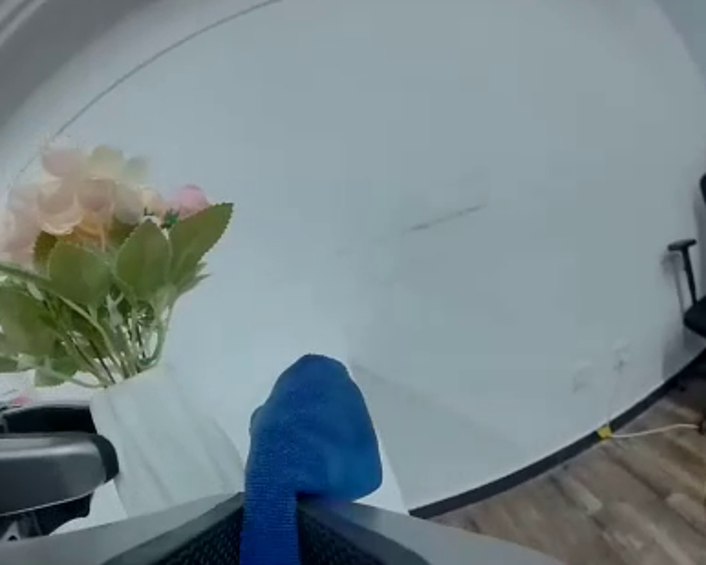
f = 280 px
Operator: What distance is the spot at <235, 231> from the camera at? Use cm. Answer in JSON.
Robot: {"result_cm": 81.7}
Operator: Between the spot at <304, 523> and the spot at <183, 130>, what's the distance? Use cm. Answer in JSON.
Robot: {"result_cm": 110.2}
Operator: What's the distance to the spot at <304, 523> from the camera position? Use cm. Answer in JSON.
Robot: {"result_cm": 7.0}
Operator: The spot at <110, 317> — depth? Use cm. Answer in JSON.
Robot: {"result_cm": 8.3}
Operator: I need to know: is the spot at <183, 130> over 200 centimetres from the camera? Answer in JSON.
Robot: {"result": false}
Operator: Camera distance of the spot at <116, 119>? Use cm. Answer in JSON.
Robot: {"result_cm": 78.5}
